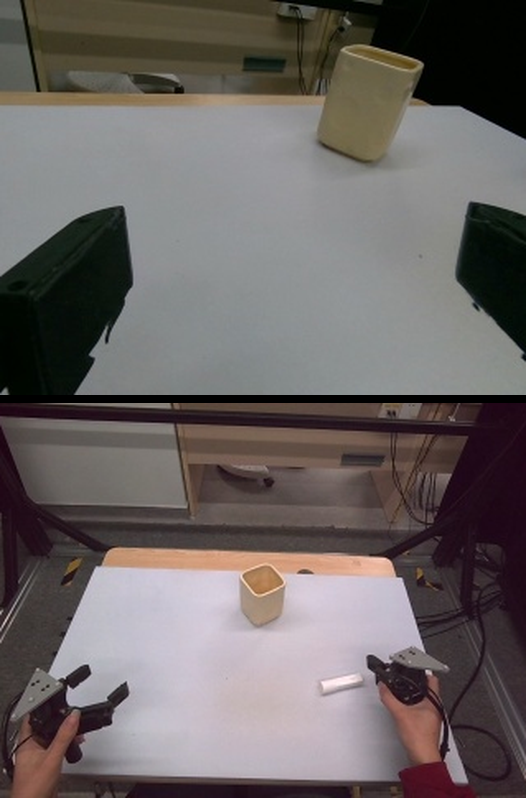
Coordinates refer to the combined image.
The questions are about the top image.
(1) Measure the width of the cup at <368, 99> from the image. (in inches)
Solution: 3.4
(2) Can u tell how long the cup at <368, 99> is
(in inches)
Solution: 5.2
